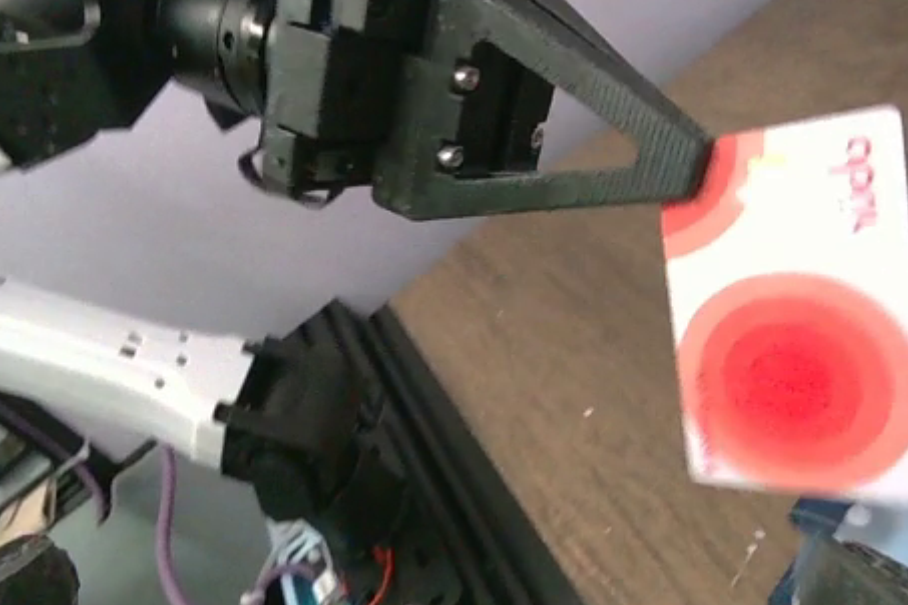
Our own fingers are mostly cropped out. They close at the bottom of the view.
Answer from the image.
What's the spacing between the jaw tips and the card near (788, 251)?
Around 124 millimeters.

